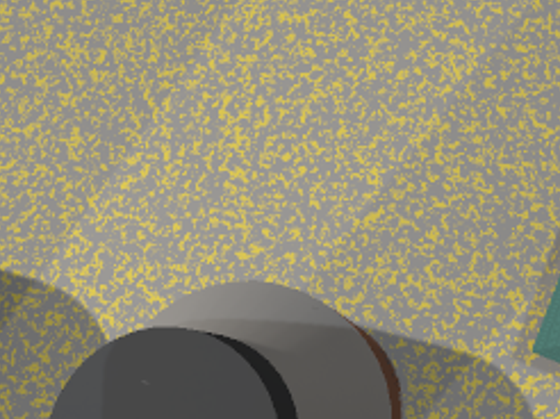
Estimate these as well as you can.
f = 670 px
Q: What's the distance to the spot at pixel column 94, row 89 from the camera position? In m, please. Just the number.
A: 0.244
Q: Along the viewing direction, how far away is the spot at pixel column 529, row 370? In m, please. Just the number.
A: 0.192
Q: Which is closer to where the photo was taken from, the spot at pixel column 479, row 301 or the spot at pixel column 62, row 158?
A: spot at pixel column 479, row 301
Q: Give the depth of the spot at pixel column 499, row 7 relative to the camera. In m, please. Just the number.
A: 0.221
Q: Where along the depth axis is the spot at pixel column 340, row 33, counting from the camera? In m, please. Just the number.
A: 0.230
